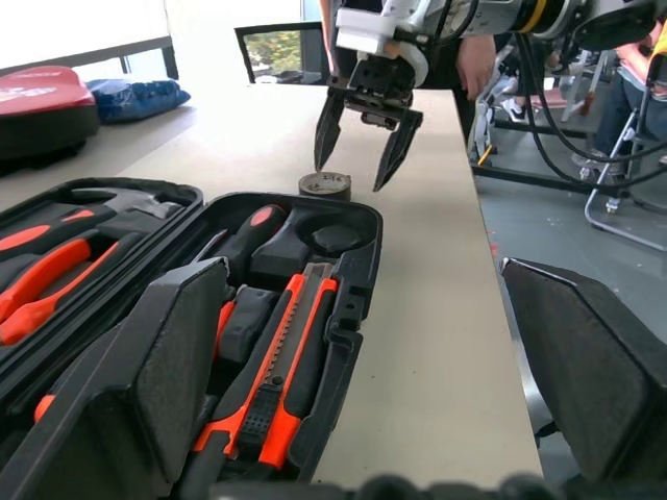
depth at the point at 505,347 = 9.1in.
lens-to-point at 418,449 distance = 7.2in.
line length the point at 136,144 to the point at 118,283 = 14.6in.
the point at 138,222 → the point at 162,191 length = 2.2in.
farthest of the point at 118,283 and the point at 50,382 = The point at 118,283.
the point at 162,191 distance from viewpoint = 14.0in.
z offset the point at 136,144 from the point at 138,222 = 9.1in.
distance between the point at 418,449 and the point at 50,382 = 6.7in.
